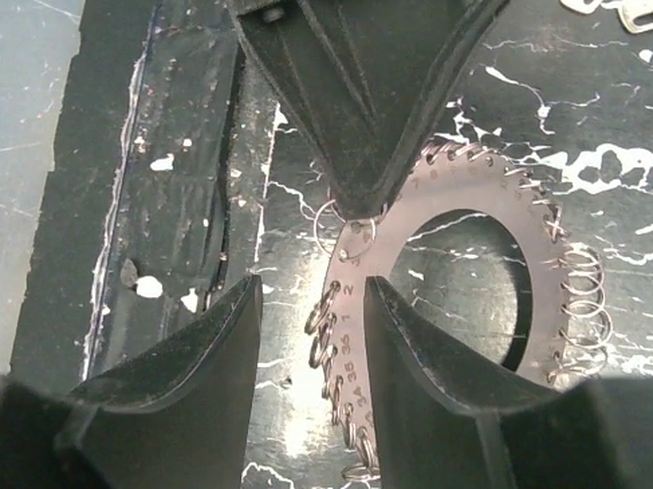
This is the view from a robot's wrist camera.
(1) How much more depth does the spot at x=553, y=295 have than the spot at x=292, y=102?
1. 90 mm
2. 392 mm
3. 43 mm
4. 188 mm
Solution: 1
(2) How much more depth does the spot at x=124, y=14 have than the spot at x=401, y=114?
1. 47 mm
2. 97 mm
3. 197 mm
4. 402 mm
Solution: 3
(3) How much more depth does the spot at x=331, y=366 have than the spot at x=158, y=351?
1. 200 mm
2. 49 mm
3. 406 mm
4. 99 mm
Solution: 4
(4) Determine whether the spot at x=427, y=269 is positioned at a distance of less than 600 mm from the camera.
1. No
2. Yes
Solution: 2
(5) What distance is there between the spot at x=158, y=351 and the spot at x=553, y=295?
1. 204 mm
2. 1149 mm
3. 362 mm
4. 645 mm
Solution: 1
(6) Measure how far the spot at x=292, y=102 and the spot at x=401, y=114 are from each other.
1. 107 mm
2. 33 mm
3. 59 mm
4. 193 mm
Solution: 2
